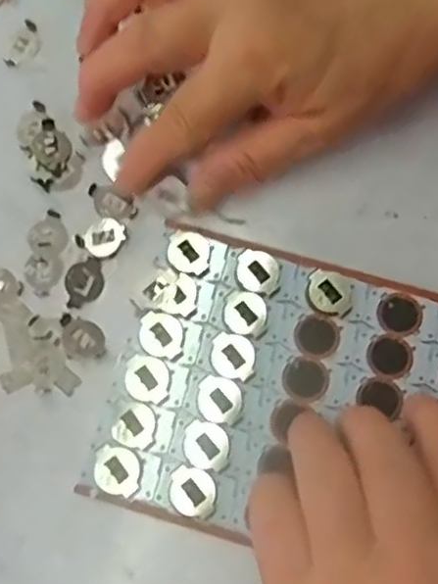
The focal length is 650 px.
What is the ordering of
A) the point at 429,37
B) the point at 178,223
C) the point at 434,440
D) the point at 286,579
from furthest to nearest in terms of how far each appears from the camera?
the point at 178,223
the point at 429,37
the point at 434,440
the point at 286,579

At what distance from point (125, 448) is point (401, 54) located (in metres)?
0.183

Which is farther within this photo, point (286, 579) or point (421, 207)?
point (421, 207)

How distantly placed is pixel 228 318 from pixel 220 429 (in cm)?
4.4

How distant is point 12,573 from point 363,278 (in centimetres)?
17.9

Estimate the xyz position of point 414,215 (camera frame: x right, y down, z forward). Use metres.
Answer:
(0.084, -0.033, 0.278)

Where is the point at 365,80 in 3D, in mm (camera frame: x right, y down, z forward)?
(55, -80, 248)

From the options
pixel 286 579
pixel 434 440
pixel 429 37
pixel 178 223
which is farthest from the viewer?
pixel 178 223

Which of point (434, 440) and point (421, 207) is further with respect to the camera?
point (421, 207)

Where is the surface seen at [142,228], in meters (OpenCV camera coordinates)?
(-0.033, -0.027, 0.277)

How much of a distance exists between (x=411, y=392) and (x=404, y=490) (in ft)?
0.216

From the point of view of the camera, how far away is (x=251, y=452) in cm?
24.9

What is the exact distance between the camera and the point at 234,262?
27.0cm

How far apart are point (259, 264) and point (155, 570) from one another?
0.126 metres

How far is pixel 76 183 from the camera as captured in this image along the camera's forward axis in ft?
0.933

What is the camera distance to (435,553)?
0.582 ft

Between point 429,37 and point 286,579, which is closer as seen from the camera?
point 286,579

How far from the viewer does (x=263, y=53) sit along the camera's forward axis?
9.18 inches

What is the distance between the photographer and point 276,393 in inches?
10.07

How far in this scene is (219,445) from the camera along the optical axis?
248 millimetres

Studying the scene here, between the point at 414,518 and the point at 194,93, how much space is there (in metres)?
0.167

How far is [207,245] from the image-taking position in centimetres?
27.0

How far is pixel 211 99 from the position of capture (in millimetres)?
246
